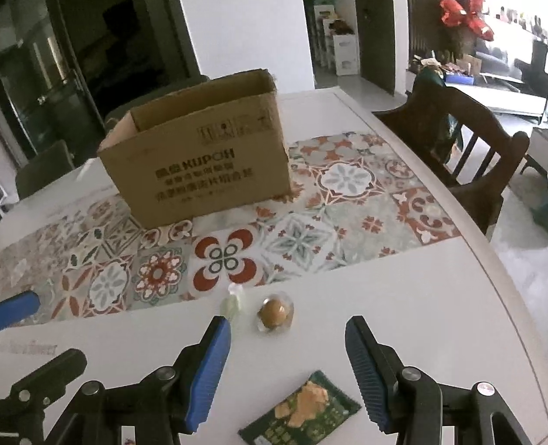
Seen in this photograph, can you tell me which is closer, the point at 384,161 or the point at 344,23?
the point at 384,161

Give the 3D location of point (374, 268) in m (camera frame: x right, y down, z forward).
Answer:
(0.105, 0.048, 0.265)

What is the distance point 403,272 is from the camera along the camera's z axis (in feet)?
0.835

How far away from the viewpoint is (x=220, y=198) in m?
0.357

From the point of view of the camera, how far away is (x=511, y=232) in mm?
1050

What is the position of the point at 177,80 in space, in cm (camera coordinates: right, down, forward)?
(-58.3, -86.6, 138.5)

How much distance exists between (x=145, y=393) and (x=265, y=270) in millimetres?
230

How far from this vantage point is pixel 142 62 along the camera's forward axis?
1.294 m

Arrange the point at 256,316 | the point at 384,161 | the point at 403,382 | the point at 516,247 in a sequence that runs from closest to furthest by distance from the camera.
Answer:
1. the point at 403,382
2. the point at 256,316
3. the point at 384,161
4. the point at 516,247

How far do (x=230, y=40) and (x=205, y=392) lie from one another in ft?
4.871

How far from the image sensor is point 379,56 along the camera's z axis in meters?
2.461

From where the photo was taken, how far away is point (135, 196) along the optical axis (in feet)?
1.090

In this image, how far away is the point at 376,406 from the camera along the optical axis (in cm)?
6.5

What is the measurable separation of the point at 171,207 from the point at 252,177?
0.121m

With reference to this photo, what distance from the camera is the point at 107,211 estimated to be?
457 millimetres

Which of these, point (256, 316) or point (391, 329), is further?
point (256, 316)

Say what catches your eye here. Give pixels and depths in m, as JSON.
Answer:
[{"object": "patterned tile runner", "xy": [328, 193], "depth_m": 0.361}, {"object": "cardboard box", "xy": [201, 159], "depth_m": 0.309}, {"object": "pale wrapped sweet", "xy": [232, 305], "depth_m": 0.256}, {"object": "table", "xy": [437, 298], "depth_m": 0.225}, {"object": "green packet", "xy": [299, 422], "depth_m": 0.164}]

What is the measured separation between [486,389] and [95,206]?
0.628 metres
